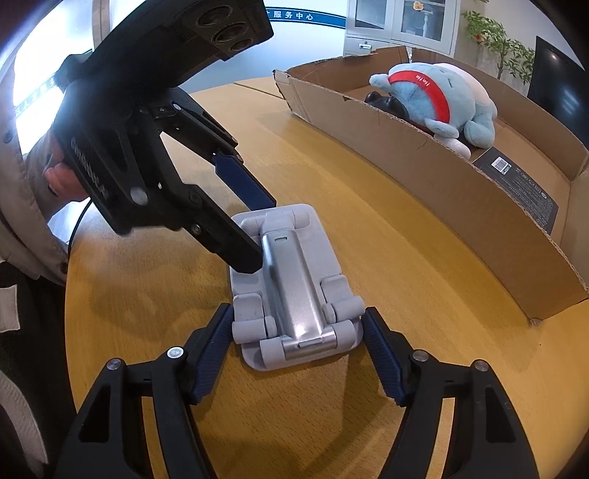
- Report the depth value at the point at column 371, row 376. I need it in millimetres.
= 106
- What distance is the point at column 272, row 125 from the camera at? I need it in millimetres.
= 306
- Okay, the point at column 306, row 129 versus the point at column 316, row 197: which one's closer to the camera?
= point at column 316, row 197
- In terms of distance to the camera, which is greater: the point at column 311, row 173 or the point at column 356, row 84?
= point at column 356, row 84
